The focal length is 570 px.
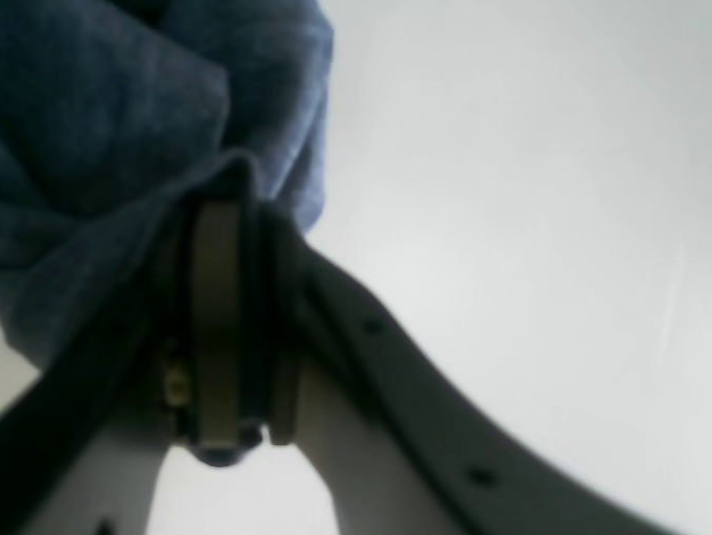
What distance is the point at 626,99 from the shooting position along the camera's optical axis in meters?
0.21

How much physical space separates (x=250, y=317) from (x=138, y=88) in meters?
0.06

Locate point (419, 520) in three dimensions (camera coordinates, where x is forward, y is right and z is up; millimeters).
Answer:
(63, 6, -27)

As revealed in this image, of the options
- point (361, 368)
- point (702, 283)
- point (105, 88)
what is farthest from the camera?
point (702, 283)

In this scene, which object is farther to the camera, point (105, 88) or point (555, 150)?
point (555, 150)

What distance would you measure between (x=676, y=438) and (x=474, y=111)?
0.16 m

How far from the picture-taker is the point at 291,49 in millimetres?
129

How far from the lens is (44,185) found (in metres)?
0.12

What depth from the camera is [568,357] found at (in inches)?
8.92

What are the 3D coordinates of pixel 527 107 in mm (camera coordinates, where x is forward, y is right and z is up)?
(199, 53, 52)

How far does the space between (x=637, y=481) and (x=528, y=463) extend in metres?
0.22

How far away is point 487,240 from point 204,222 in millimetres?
128

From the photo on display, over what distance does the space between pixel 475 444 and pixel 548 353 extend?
166mm

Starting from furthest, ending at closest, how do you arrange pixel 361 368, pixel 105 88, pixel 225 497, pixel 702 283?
pixel 702 283 → pixel 225 497 → pixel 105 88 → pixel 361 368

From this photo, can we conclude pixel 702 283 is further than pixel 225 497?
Yes

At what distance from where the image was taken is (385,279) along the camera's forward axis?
0.19 m

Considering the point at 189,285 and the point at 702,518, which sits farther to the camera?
the point at 702,518

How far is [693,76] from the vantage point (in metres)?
0.23

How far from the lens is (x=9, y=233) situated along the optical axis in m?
0.11

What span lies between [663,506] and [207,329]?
243mm

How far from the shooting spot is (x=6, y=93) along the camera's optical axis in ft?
0.38

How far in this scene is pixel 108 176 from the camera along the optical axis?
0.400ft

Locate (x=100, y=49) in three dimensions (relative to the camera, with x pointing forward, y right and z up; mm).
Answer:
(118, -56, 48)
